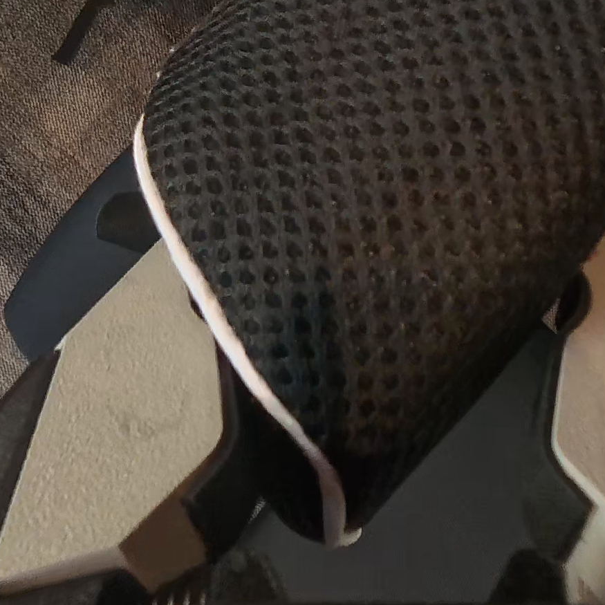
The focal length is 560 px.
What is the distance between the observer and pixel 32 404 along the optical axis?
0.087 metres

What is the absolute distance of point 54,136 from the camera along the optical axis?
120.1cm

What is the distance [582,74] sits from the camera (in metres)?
0.074

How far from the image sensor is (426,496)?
0.488 metres

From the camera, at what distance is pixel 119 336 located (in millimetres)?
97

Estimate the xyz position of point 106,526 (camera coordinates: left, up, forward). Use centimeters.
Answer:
(2.1, -2.5, 7.0)

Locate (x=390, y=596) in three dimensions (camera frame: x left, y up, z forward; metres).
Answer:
(-0.080, -0.249, 0.486)

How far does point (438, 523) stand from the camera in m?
0.470

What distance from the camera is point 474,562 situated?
439 millimetres

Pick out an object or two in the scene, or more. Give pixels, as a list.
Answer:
- padded black mesh strap [483,44]

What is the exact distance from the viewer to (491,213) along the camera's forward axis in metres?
0.076
